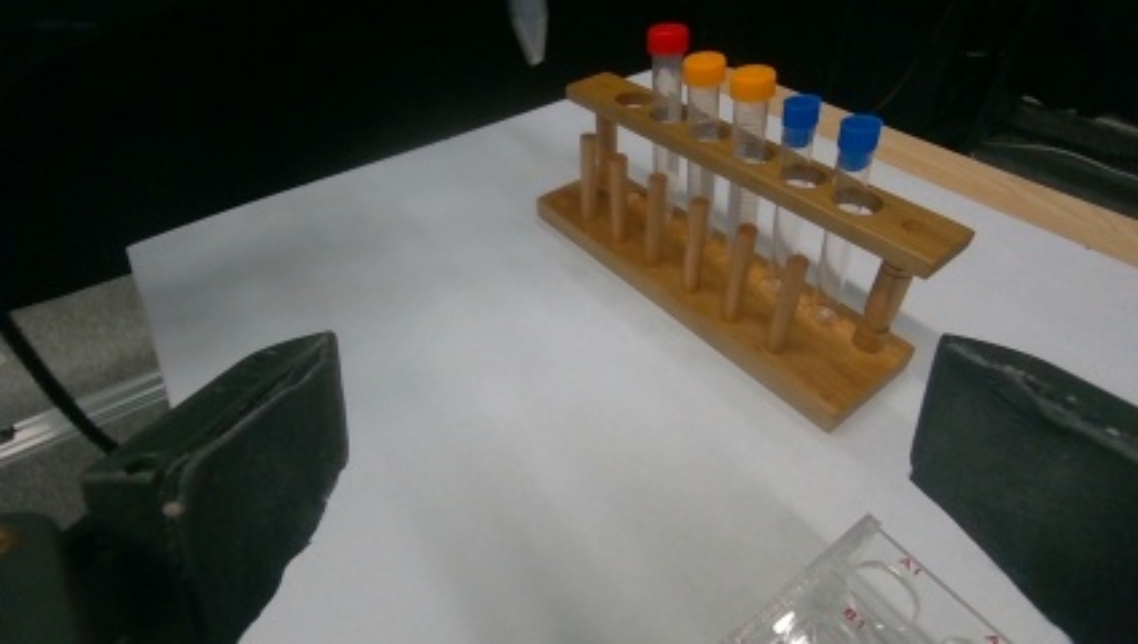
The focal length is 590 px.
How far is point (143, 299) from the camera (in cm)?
36.8
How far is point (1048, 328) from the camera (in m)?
0.317
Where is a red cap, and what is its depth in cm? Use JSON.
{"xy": [669, 33], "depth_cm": 29.8}
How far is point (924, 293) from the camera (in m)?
0.342
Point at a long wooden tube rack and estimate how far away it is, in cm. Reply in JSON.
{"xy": [822, 363], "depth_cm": 28.7}
